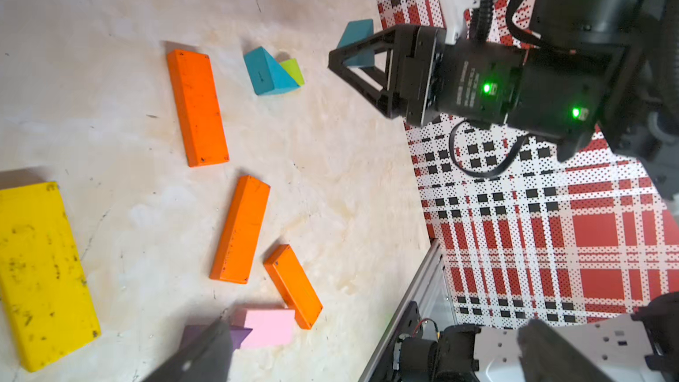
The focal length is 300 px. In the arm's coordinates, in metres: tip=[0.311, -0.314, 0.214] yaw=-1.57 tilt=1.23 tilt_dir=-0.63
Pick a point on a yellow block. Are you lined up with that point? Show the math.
Yellow block: pixel (22, 218)
Spot straight below the gripper: (108, 320)
Offset right in the picture: about -0.056 m
Offset up in the picture: about 0.048 m
Picture right, in the arm's axes = (cos(yaw), sin(yaw)) = (cos(-1.57), sin(-1.57)) = (0.001, -1.000)
Picture up, in the arm's axes = (-sin(yaw), cos(yaw)) = (1.000, 0.001)
Move = offset right * picture right + offset up * picture up = -0.056 * (0.001, -1.000) + 0.048 * (1.000, 0.001) = (0.048, 0.056) m
Goal = tip + move = (0.311, -0.314) + (0.048, 0.056) = (0.359, -0.258) m
Distance to move = sqrt(0.048^2 + 0.056^2) = 0.074 m
Lined up (within 0.02 m)? 0.074 >= 0.02, so no
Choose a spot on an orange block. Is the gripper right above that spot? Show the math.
Orange block: pixel (195, 95)
Spot straight below the gripper: (108, 320)
Offset right in the picture: about 0.007 m
Offset up in the picture: about 0.157 m
Picture right, in the arm's axes = (cos(yaw), sin(yaw)) = (cos(-1.57), sin(-1.57)) = (0.001, -1.000)
Picture up, in the arm's axes = (-sin(yaw), cos(yaw)) = (1.000, 0.001)
Move = offset right * picture right + offset up * picture up = 0.007 * (0.001, -1.000) + 0.157 * (1.000, 0.001) = (0.157, -0.007) m
Goal = tip + move = (0.311, -0.314) + (0.157, -0.007) = (0.468, -0.321) m
Distance to move = sqrt(0.157^2 + (-0.007)^2) = 0.157 m
Lined up (within 0.02 m)? 0.157 >= 0.02, so no
